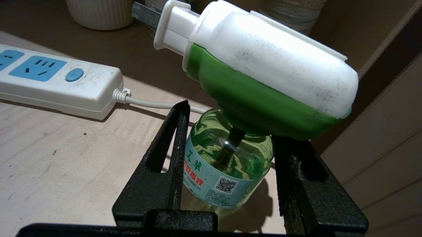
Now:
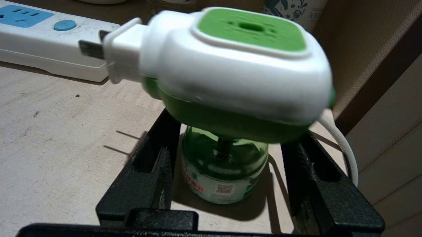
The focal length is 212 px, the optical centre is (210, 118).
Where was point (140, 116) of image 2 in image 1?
[132, 151]
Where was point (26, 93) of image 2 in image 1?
[47, 133]
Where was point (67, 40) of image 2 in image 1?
[75, 92]
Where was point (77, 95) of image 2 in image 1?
[84, 133]
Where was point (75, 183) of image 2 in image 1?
[81, 211]
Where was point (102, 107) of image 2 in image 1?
[103, 144]
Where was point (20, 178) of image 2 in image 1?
[44, 206]
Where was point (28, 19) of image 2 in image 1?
[47, 72]
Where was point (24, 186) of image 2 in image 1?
[47, 213]
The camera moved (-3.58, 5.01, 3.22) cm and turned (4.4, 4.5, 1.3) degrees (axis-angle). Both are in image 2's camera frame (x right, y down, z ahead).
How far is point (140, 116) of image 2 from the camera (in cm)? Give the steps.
Match in image 1: (132, 151)
Lens distortion: small
Without the rotation = (132, 151) rotated by (-4.4, -4.5, -1.3) degrees = (112, 171)
Disparity in y = 171 - 116 = 55 px
Pixels from centre = 171 - 118 = 53 px
Depth = (focal length × move down - pixels from centre × move ahead) / disparity = (212 × 5.01 - 53 × 3.22) / 55 = (1062.12 - 170.66) / 55 = 891.46 / 55 = 16.2 cm
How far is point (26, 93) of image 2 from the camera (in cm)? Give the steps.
Match in image 1: (47, 133)
Lens distortion: small
Without the rotation = (47, 133) rotated by (-4.4, -4.5, -1.3) degrees = (18, 155)
Disparity in y = 155 - 93 = 62 px
Pixels from centre = 155 - 118 = 37 px
Depth = (focal length × move down - pixels from centre × move ahead) / disparity = (212 × 5.01 - 37 × 3.22) / 62 = (1062.12 - 119.14) / 62 = 942.98 / 62 = 15.2 cm
